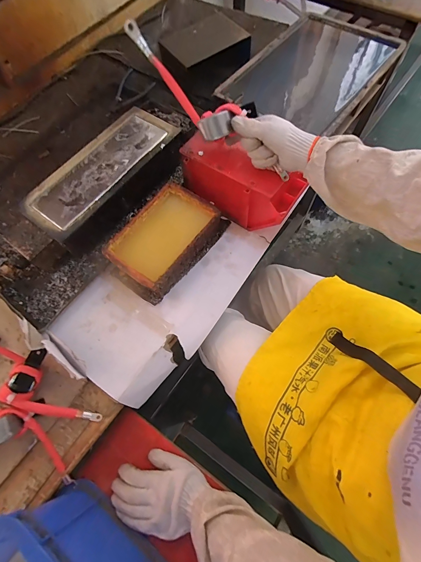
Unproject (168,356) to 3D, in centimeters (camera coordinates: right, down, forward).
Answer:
(-7.6, 13.8, 51.2)

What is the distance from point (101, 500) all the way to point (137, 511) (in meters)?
0.070

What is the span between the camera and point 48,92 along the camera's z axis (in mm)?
822

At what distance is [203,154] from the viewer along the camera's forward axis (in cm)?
52.7

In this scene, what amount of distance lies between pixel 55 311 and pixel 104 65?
79.1cm

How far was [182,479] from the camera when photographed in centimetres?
45.2

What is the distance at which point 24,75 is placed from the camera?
0.815 meters

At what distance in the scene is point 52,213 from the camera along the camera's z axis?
0.529m

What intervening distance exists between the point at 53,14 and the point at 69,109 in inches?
11.16

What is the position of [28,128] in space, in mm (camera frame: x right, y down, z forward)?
(-503, -419, 773)

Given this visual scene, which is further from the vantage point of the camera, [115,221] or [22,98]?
[22,98]

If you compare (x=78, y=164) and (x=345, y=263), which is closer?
(x=78, y=164)

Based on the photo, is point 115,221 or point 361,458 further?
point 115,221

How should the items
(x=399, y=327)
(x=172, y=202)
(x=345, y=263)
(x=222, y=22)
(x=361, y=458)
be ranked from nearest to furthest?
(x=361, y=458), (x=399, y=327), (x=172, y=202), (x=222, y=22), (x=345, y=263)

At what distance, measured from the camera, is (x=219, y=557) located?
0.350m

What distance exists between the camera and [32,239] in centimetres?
52.2

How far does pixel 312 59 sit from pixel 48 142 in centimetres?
78.5

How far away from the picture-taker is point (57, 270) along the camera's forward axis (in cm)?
57.3

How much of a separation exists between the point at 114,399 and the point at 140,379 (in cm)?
5.1

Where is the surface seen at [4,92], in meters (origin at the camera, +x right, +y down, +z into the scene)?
(-0.581, -0.531, 0.791)

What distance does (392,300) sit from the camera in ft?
1.777

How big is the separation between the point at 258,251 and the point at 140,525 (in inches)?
19.88

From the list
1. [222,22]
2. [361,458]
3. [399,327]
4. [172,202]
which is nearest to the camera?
[361,458]
